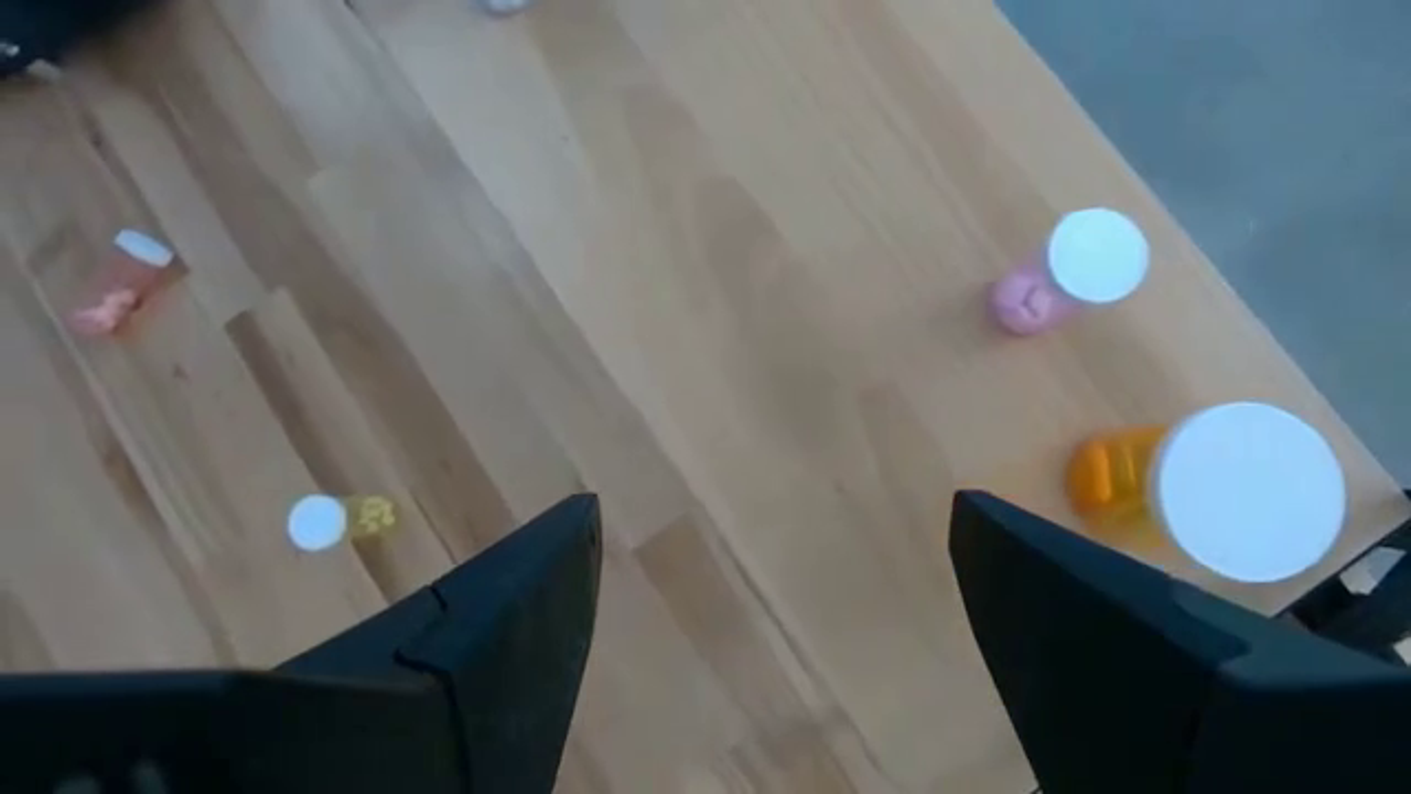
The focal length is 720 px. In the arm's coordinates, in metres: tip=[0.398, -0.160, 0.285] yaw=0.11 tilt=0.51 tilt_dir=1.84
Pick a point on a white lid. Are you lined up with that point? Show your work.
White lid: at (1246, 492)
Where the gripper would land: (788, 509)
Error right in the image ≈ 0.116 m
Error up in the image ≈ 0.005 m
Image right, in the arm's axes = (cos(yaw), sin(yaw)) = (cos(0.11), sin(0.11)) = (0.994, 0.110)
Image up, in the arm's axes = (-sin(yaw), cos(yaw)) = (-0.110, 0.994)
Move = error right × image right + error up × image up = 0.116 × (0.994, 0.110) + 0.005 × (-0.110, 0.994) = (0.115, 0.018) m
Goal = tip + move = (0.398, -0.160) + (0.115, 0.018) = (0.513, -0.142) m
Distance to move = √(0.115² + 0.018²) = 0.116 m
Lined up (within 0.02 m)? 0.116 ≥ 0.02, so no
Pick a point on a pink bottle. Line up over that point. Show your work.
Pink bottle: at (1085, 272)
Where the gripper would land: (788, 509)
Error right in the image ≈ 0.079 m
Error up in the image ≈ 0.064 m
Image right, in the arm's axes = (cos(yaw), sin(yaw)) = (cos(0.11), sin(0.11)) = (0.994, 0.110)
Image up, in the arm's axes = (-sin(yaw), cos(yaw)) = (-0.110, 0.994)
Move = error right × image right + error up × image up = 0.079 × (0.994, 0.110) + 0.064 × (-0.110, 0.994) = (0.071, 0.072) m
Goal = tip + move = (0.398, -0.160) + (0.071, 0.072) = (0.469, -0.088) m
Distance to move = √(0.071² + 0.072²) = 0.101 m
Lined up before the move (within 0.02 m)? 0.101 ≥ 0.02, so no
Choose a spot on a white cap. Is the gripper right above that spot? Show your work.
White cap: at (320, 514)
Where the gripper would land: (788, 509)
Error right in the image ≈ -0.228 m
Error up in the image ≈ -0.005 m
Image right, in the arm's axes = (cos(yaw), sin(yaw)) = (cos(0.11), sin(0.11)) = (0.994, 0.110)
Image up, in the arm's axes = (-sin(yaw), cos(yaw)) = (-0.110, 0.994)
Move = error right × image right + error up × image up = -0.228 × (0.994, 0.110) + (-0.005) × (-0.110, 0.994) = (-0.226, -0.030) m
Goal = tip + move = (0.398, -0.160) + (-0.226, -0.030) = (0.172, -0.190) m
Distance to move = √((-0.226)² + (-0.030)²) = 0.228 m
Lined up (within 0.02 m)? 0.228 ≥ 0.02, so no
